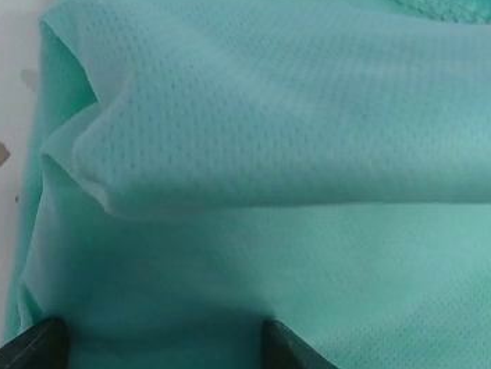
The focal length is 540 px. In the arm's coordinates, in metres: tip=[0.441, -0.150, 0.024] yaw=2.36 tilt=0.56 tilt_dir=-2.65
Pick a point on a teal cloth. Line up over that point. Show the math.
Teal cloth: at (308, 124)
Where the gripper would land: (161, 330)
Offset right in the image ≈ 0.027 m
Offset up in the image ≈ 0.058 m
Image right, in the arm's axes = (cos(yaw), sin(yaw)) = (cos(2.36), sin(2.36)) = (-0.710, 0.704)
Image up, in the arm's axes = (-sin(yaw), cos(yaw)) = (-0.704, -0.710)
Move = offset right · image right + offset up · image up = 0.027 · (-0.710, 0.704) + 0.058 · (-0.704, -0.710) = (-0.060, -0.022) m
New position = tip + move = (0.441, -0.150) + (-0.060, -0.022) = (0.381, -0.172) m
Length of the move = √((-0.060)² + (-0.022)²) = 0.064 m
Lined up already (within 0.02 m)? 0.064 ≥ 0.02, so no
